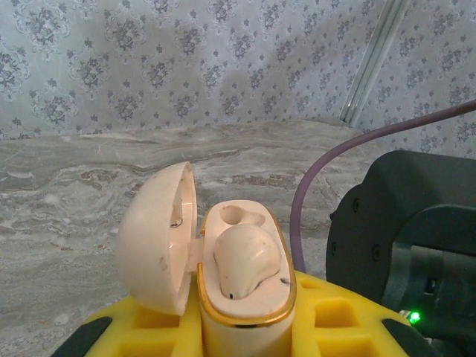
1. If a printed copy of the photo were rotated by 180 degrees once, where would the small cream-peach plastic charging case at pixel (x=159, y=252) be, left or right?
Right.
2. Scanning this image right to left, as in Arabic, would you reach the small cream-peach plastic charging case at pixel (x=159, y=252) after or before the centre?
After.
